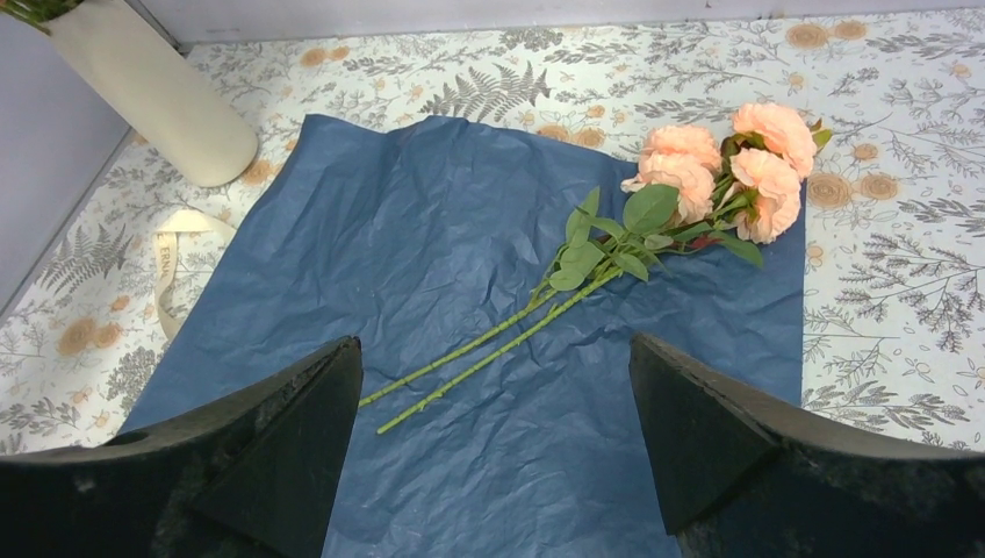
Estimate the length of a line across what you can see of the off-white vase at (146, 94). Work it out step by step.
Actual size ≈ 8.4 cm
Opposite edges: (124, 117), (182, 58)
Size in pixels = √((182 − 124)² + (117 − 58)²) = 83 px
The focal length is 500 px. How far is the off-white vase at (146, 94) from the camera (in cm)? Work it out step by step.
Depth = focal length × actual size / size in pixels = 500 × 8.4 / 83 = 50.6 cm
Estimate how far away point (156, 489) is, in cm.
6.1
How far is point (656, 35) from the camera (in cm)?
57.1
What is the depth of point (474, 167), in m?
0.472
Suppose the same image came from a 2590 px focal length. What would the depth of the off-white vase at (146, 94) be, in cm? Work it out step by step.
Depth = focal length × actual size / size in pixels = 2590 × 8.4 / 83 = 262.1 cm
